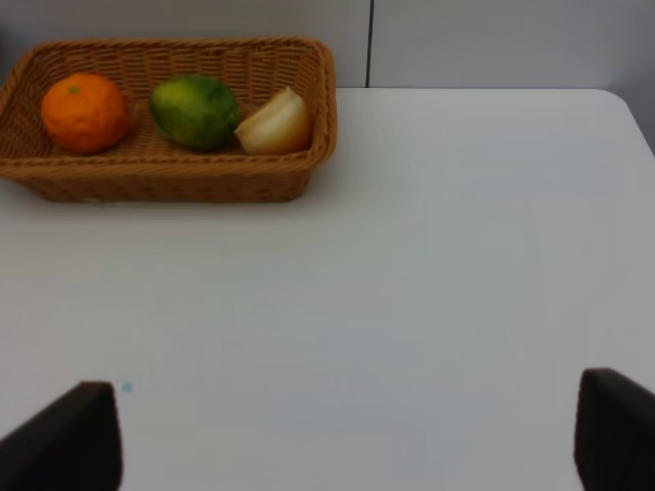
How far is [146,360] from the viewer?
434 millimetres

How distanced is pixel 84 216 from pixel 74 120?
3.24 inches

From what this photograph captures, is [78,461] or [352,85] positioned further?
[352,85]

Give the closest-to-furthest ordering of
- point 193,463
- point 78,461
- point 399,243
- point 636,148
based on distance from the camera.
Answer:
point 78,461 → point 193,463 → point 399,243 → point 636,148

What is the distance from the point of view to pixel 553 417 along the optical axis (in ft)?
1.317

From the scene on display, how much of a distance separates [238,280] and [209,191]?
0.090m

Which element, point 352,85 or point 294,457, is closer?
point 294,457

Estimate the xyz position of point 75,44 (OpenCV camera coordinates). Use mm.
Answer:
(-242, -199, 601)

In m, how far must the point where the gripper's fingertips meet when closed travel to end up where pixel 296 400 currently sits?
0.300

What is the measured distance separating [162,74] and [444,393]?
41.8 cm

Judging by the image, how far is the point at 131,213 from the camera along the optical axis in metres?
0.542

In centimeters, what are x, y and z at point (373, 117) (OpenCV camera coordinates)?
(4.9, -14.0, 64.8)

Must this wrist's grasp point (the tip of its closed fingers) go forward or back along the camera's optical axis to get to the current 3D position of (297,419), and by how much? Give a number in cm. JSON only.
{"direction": "forward", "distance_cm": 28.1}

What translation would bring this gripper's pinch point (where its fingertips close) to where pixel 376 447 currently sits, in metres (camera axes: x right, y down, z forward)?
(0.026, 0.093, 0.267)

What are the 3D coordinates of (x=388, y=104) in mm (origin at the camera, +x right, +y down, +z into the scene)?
(67, -156, 664)

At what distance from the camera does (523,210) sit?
1.782 feet

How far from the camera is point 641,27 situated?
2.065 ft

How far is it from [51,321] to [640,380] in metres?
0.418

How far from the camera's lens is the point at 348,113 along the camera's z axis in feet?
2.143

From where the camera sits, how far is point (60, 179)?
0.492 metres

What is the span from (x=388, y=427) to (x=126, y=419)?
16.9cm

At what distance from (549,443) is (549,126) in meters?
0.358

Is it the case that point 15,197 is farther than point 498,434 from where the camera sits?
Yes

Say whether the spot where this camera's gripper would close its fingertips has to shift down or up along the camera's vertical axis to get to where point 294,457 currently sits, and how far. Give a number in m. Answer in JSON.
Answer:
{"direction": "down", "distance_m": 0.098}

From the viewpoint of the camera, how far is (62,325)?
45.6cm

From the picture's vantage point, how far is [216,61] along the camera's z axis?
61.6 centimetres

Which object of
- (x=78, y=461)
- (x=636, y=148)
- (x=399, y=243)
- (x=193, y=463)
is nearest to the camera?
(x=78, y=461)
